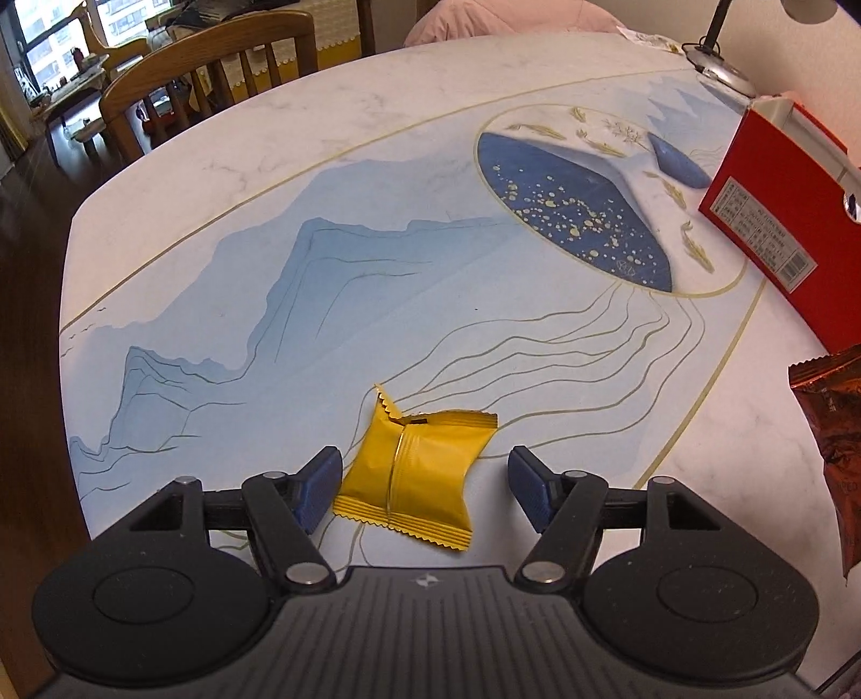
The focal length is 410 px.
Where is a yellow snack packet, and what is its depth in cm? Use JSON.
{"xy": [415, 473], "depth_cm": 14.9}
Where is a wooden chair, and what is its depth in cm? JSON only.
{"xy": [210, 70], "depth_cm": 116.9}
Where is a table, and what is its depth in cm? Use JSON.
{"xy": [377, 162], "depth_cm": 26.9}
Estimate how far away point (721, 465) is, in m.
0.165
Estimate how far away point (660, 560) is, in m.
0.054
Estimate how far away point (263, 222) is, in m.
0.237
